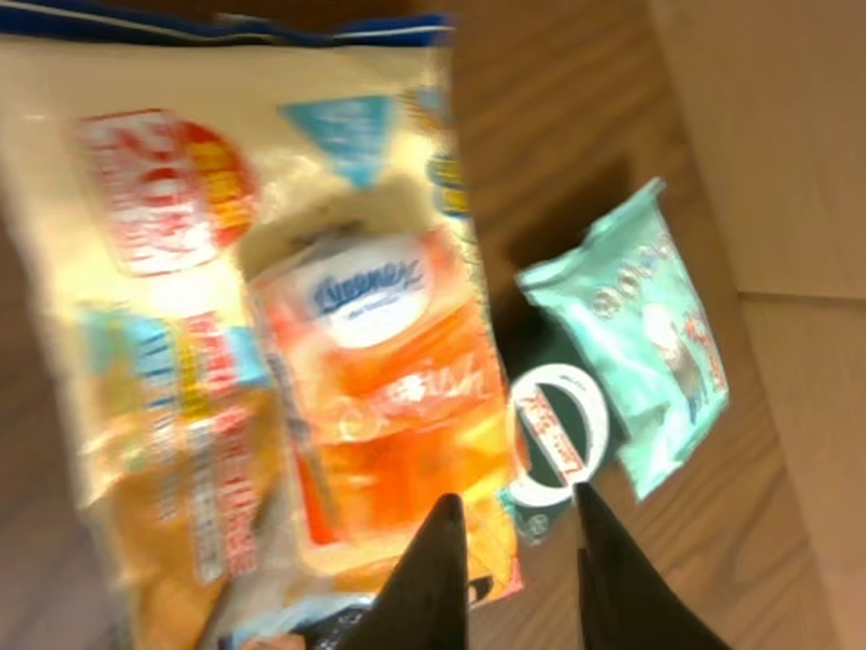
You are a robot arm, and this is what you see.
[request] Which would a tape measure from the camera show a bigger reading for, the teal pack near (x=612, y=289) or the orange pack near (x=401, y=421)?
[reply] The teal pack
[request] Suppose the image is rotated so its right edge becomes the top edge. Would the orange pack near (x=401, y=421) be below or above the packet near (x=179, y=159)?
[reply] Above
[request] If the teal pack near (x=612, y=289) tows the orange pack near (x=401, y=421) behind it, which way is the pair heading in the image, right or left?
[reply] Right
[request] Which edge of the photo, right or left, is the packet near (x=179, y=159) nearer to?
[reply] Left
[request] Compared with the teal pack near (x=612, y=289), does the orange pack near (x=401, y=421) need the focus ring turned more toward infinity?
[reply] No
